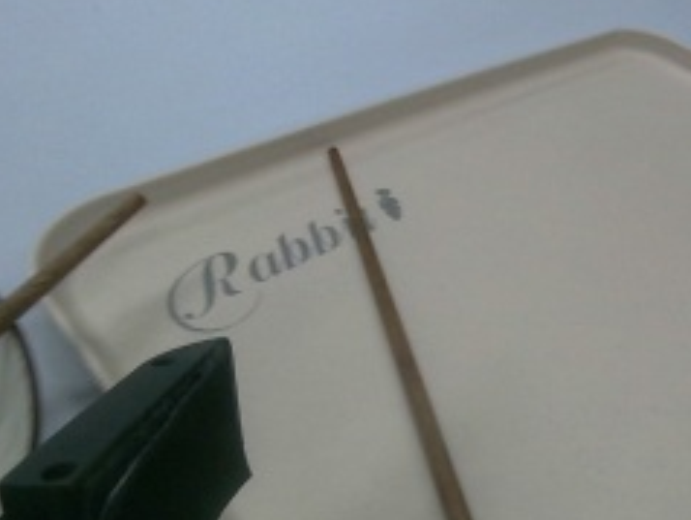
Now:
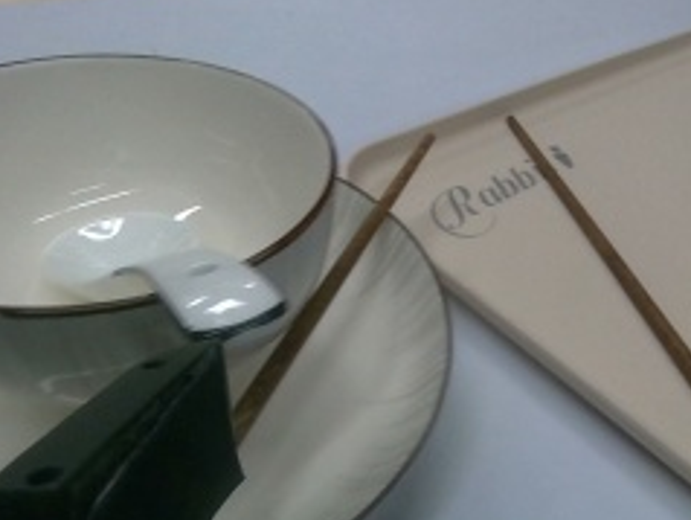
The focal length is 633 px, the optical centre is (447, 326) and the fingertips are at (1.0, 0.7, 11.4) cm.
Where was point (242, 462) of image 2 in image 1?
out of view
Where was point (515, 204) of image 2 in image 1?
[297, 278]
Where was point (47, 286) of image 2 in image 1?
out of view
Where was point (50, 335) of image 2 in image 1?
out of view
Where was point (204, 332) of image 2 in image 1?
out of view
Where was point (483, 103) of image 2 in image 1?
[291, 132]
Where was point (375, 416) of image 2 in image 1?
out of view
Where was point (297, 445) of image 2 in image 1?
out of view
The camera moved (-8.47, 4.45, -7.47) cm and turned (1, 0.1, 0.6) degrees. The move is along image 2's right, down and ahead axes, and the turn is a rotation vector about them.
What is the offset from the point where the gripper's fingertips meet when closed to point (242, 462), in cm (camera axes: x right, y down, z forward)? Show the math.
In image 1: out of view, so can't triangulate
Estimated depth ≈ 18.0 cm
Right of the camera = (x - centre x) × depth / focal length = (242 - 447) × 18.0 / 633 = -5.8 cm
Down from the camera = (y - centre y) × depth / focal length = (462 - 326) × 18.0 / 633 = 3.9 cm
From the fingertips = (right, down, depth) - fingertips = (-5.8, 3.9, 18.0) - (1.0, 0.7, 11.4) = (-6.8, 3.2, 6.6) cm
Is that point where the fingertips would close? no
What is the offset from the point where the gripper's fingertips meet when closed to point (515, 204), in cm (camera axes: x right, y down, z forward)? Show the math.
In image 1: (297, 278)
Lens distortion: small
Corrected for the turn = (297, 278) rotated by (-1, -0.1, -0.6) degrees = (296, 291)
Disparity in x = 296 - 515 = -219 px
Pixels from centre = 296 - 447 = -151 px
Depth = (focal length × move right - pixels from centre × move ahead) / disparity = (633 × (-8.47) - (-151) × (-7.47)) / (-219) = (-5361.51 - 1127.97) / (-219) = -6489.48 / (-219) = 29.6 cm
Right of the camera = (x - centre x) × depth / focal length = (515 - 447) × 29.6 / 633 = 3.2 cm
Down from the camera = (y - centre y) × depth / focal length = (204 - 326) × 29.6 / 633 = -5.7 cm
From the fingertips = (right, down, depth) - fingertips = (3.2, -5.7, 29.6) - (1.0, 0.7, 11.4) = (2.2, -6.4, 18.2) cm
Is that point where the fingertips would close? no
